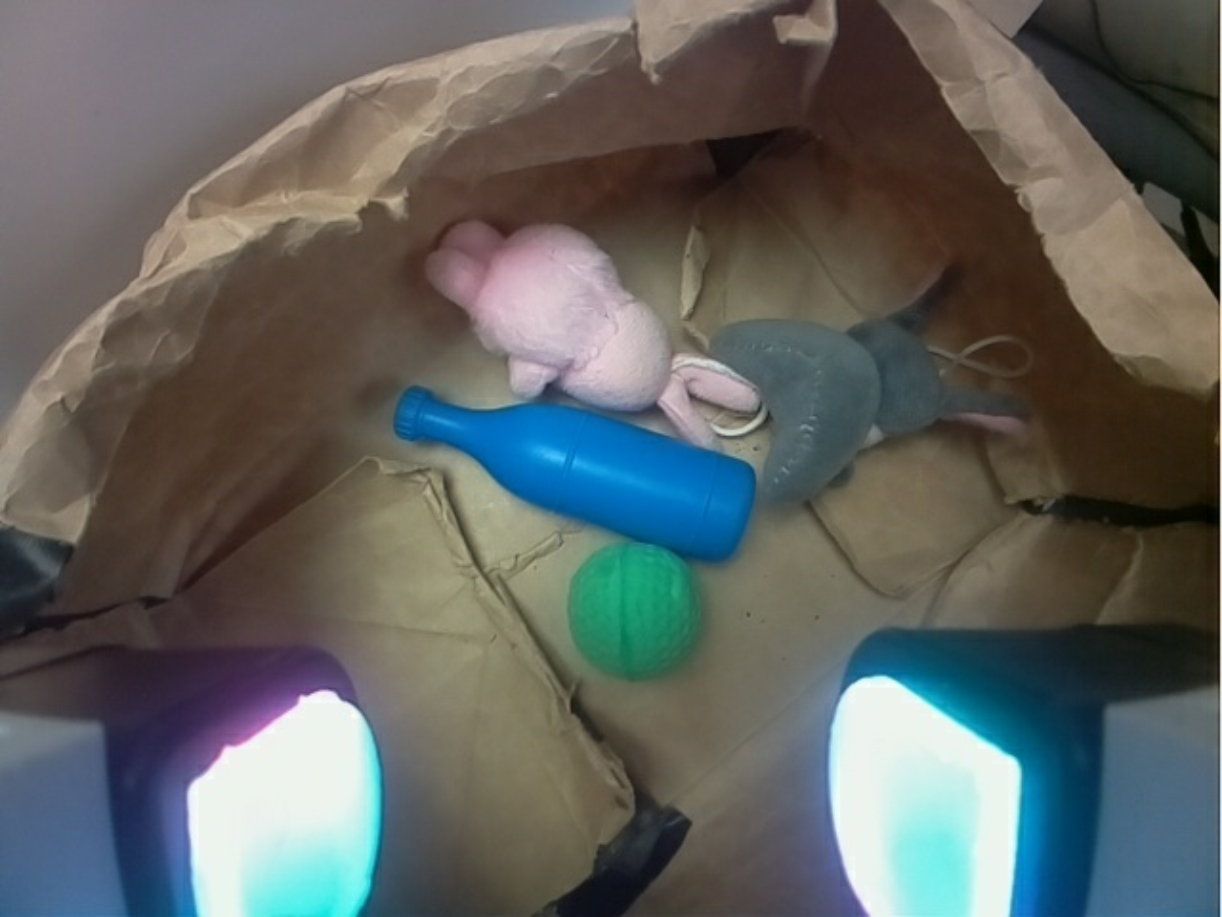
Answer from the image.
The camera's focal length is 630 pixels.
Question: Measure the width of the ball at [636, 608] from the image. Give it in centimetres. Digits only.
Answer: 4

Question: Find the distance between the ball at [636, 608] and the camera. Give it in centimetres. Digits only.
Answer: 17

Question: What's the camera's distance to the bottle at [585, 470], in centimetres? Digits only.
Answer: 18

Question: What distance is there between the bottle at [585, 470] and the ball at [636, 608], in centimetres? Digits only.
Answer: 4

